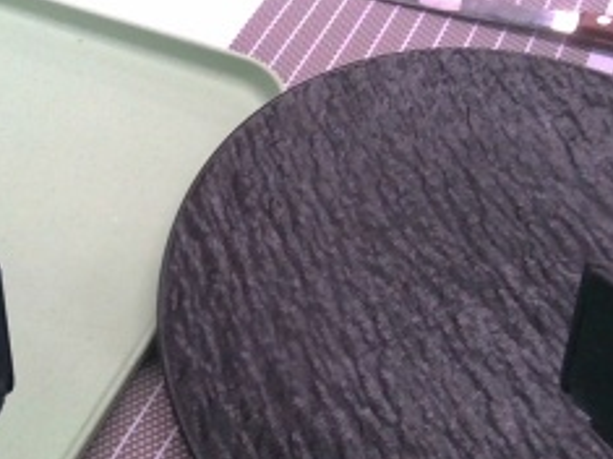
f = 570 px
the depth at the surface at [358, 220]? Approx. 20.5 centimetres
Compare the depth of the surface at [178, 176] and the surface at [400, 238]. Which is farther? The surface at [178, 176]
Is distance camera to the surface at [301, 6] smaller than 40 centimetres? (Y/N) Y
In this picture, how far from the camera is the surface at [376, 82]? Approx. 23.2 centimetres
Say the depth of the surface at [332, 230]. Approx. 20.2 centimetres
I want to know how far the surface at [84, 74] is from the camera. Approx. 26.5 centimetres
Based on this photo, what's the distance between the surface at [84, 74] and the surface at [358, 220]? Approx. 15.6 centimetres
